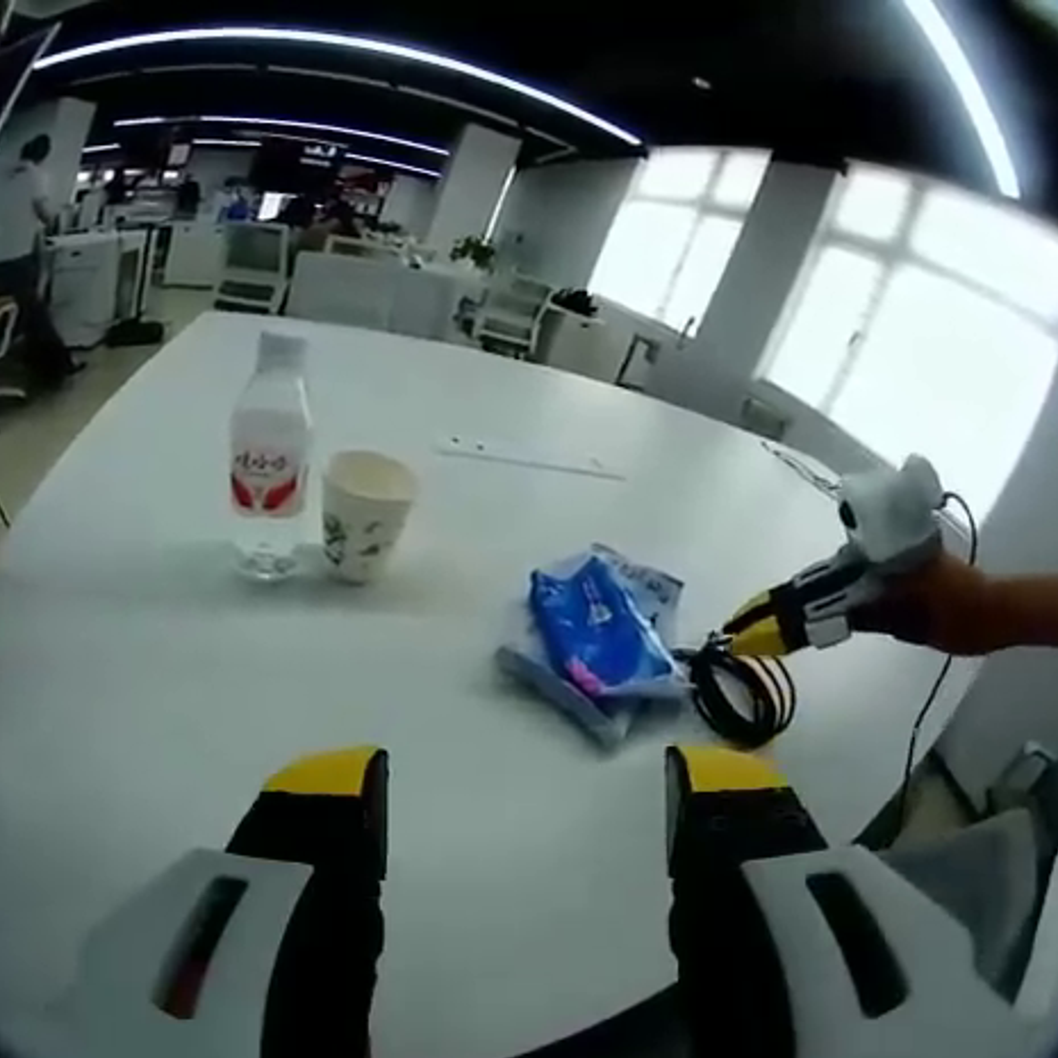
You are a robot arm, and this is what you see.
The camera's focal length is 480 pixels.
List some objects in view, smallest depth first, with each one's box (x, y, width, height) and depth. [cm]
- clear plastic bottle: [230, 332, 84, 248], 25.0 cm
- paper cup: [323, 451, 96, 131], 29.9 cm
- blue plastic package: [528, 555, 152, 144], 36.0 cm
- office chair: [323, 237, 77, 25], 203.2 cm
- office chair: [214, 223, 75, 91], 208.7 cm
- green potted plant: [451, 237, 45, 36], 314.6 cm
- office chair: [473, 275, 80, 84], 322.7 cm
- white cabinet: [532, 307, 89, 75], 330.0 cm
- white cabinet: [162, 221, 63, 68], 355.0 cm

